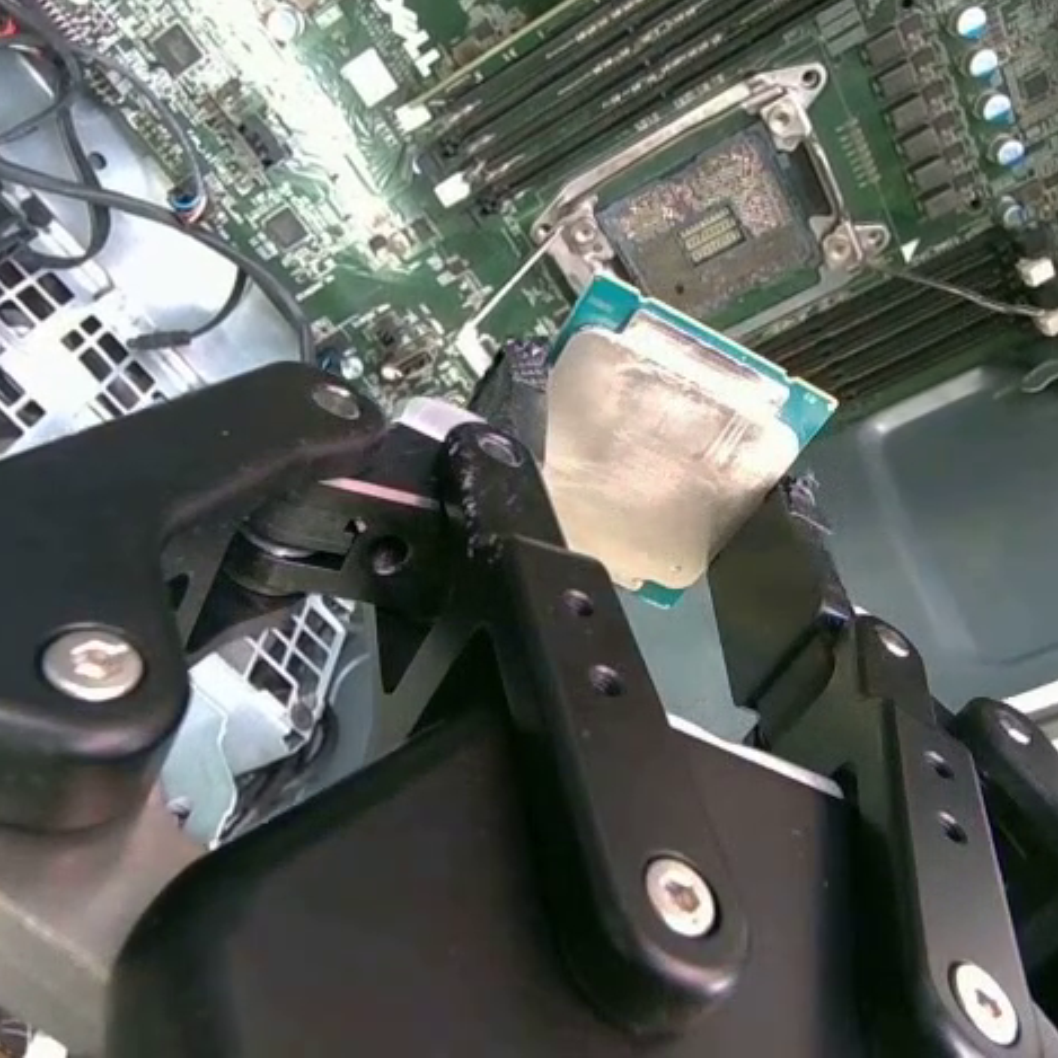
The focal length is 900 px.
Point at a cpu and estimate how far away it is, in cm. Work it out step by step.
Location: (662, 447)
Endpoints: (546, 389), (755, 506)
Apparent size = √((755 - 546)² + (506 - 389)²) = 240 px
Actual size ≈ 4.1 cm
Depth = focal length · actual size / apparent size = 900 · 4.1 / 240 = 15.4 cm
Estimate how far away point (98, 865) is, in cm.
5.8
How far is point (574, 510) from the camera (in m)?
0.15
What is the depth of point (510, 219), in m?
0.29
